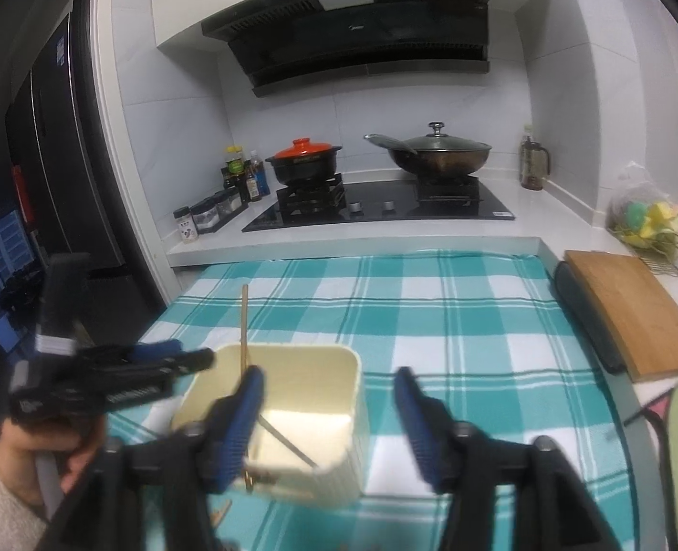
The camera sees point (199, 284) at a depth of 27.9 inches.
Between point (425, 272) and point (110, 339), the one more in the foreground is point (425, 272).
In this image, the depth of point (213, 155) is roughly 40.5 inches.
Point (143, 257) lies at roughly 29.6 inches from the camera.
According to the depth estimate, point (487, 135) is 37.3 inches from the camera.
